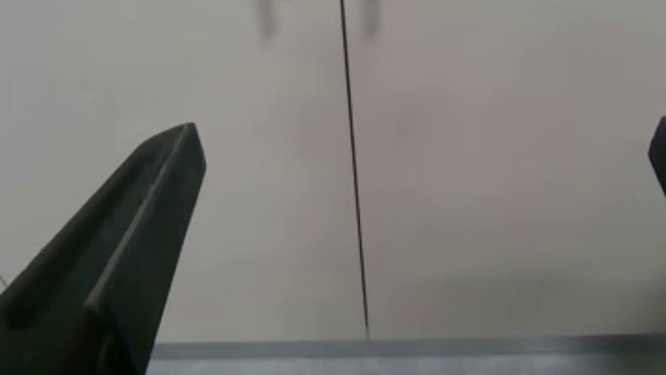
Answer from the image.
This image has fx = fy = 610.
Tell me the distance from the camera to the surface at (653, 318).
[A] 68cm
[B] 106cm
=> A
Tell me the distance from the camera to the surface at (576, 147).
[A] 19cm
[B] 32cm
[C] 53cm
=> C
Tell me the distance from the camera to the surface at (251, 25).
[A] 91cm
[B] 25cm
[C] 47cm
[D] 174cm
=> C
Tell me the distance from the camera to the surface at (601, 17).
[A] 45cm
[B] 183cm
[C] 369cm
[D] 90cm
=> A
Tell me the distance from the camera to the surface at (431, 253).
[A] 163cm
[B] 63cm
[C] 101cm
[D] 262cm
=> B
Tell me the distance from the camera to the surface at (286, 244).
[A] 29cm
[B] 134cm
[C] 14cm
[D] 63cm
=> D
At what distance from the camera does the surface at (268, 13) appear?
[A] 92cm
[B] 46cm
[C] 23cm
[D] 183cm
=> B
How far from the surface at (286, 244) is the surface at (431, 253)?
[A] 25cm
[B] 15cm
=> B
